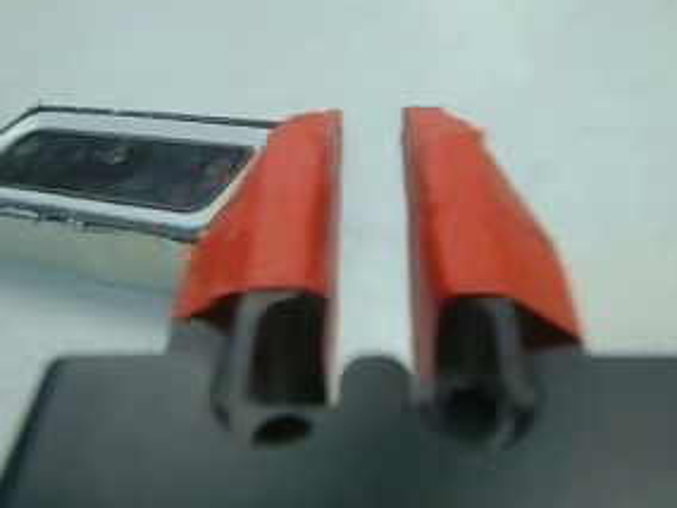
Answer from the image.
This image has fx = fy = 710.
Comparing the spot at <370, 296> and the spot at <506, 8>, the smaller distance from the camera belongs to the spot at <370, 296>.
The spot at <203, 163> lies at roughly 189 millimetres from the camera.
In this photo, of the spot at <5, 332> and the spot at <647, 8>, the one closer to the camera is the spot at <5, 332>.
The camera sees the spot at <604, 141> at a depth of 194 millimetres.
Looking through the camera, the spot at <36, 98> is about 301 millimetres away.
